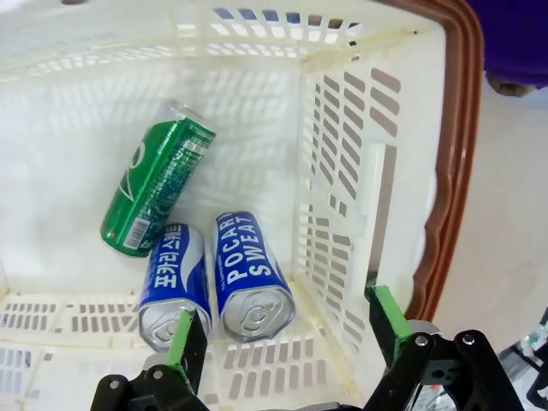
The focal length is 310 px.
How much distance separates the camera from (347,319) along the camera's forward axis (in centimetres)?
21.8

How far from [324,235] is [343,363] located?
106 mm

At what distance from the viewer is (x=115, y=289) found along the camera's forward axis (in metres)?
0.307

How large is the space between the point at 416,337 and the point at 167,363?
0.088 m

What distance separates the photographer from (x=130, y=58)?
21.8 centimetres

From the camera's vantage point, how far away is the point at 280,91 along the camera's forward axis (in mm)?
274

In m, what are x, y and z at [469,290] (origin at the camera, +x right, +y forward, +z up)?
(0.333, 0.465, -0.121)

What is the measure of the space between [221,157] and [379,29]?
192 millimetres

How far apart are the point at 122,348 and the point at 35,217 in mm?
169

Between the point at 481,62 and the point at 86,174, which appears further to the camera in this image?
the point at 86,174

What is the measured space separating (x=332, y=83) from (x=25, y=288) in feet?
1.291

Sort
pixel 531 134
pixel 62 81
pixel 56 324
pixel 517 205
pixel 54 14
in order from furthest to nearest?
1. pixel 517 205
2. pixel 531 134
3. pixel 56 324
4. pixel 62 81
5. pixel 54 14

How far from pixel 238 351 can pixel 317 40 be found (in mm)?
242

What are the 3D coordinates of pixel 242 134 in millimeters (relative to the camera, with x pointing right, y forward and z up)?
(-35, 281, 82)

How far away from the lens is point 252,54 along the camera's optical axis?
243 millimetres

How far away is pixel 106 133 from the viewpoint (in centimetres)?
24.7

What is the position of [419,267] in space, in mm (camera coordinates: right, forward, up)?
(67, 137, -22)

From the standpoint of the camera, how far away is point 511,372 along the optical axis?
8.605 ft

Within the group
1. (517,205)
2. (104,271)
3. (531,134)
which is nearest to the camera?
(104,271)

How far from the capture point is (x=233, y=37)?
17.2 cm

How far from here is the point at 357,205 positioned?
0.194 m

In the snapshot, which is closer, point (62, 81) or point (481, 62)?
point (481, 62)

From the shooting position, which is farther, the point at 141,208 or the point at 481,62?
the point at 141,208
